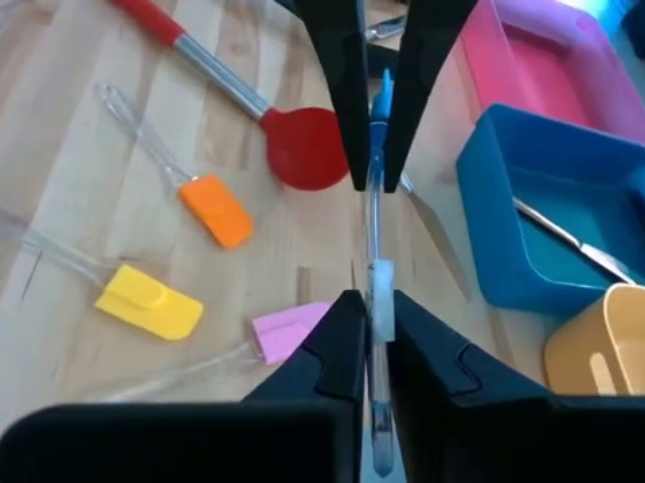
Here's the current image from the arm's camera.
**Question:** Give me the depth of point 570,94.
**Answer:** 585 millimetres

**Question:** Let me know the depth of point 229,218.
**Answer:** 325 millimetres

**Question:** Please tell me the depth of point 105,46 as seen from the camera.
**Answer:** 380 millimetres

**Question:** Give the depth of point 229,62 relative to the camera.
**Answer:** 417 millimetres

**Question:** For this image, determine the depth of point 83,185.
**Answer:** 310 millimetres

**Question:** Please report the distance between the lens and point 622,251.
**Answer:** 452 millimetres

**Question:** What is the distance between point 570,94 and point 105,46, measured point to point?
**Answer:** 568 millimetres

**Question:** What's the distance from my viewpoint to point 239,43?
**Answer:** 435 millimetres

